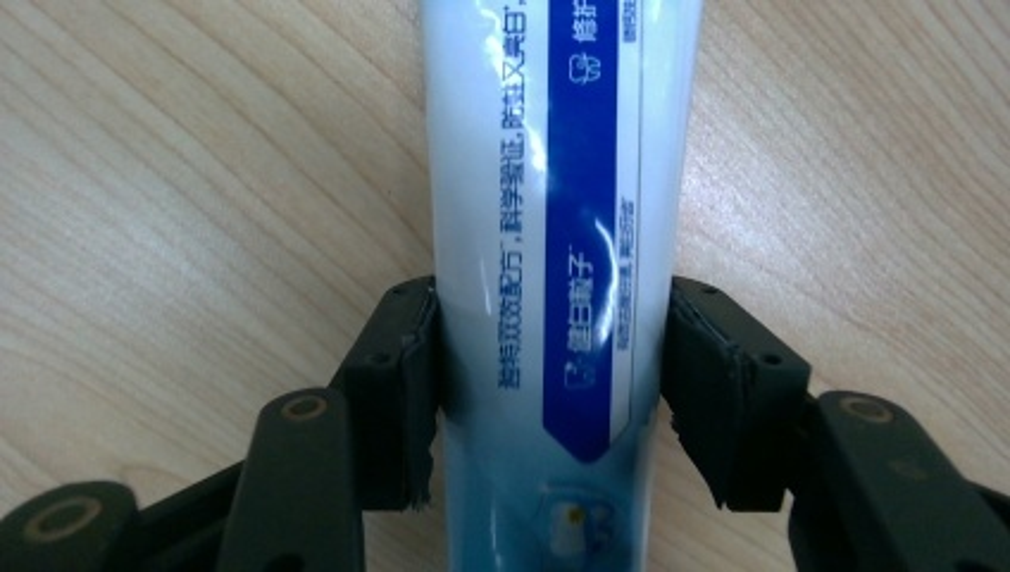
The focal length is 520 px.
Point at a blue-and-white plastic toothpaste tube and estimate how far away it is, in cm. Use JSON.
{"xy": [558, 75], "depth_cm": 6.8}
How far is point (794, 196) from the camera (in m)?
0.106
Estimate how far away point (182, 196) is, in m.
0.109
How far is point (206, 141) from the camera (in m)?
0.107
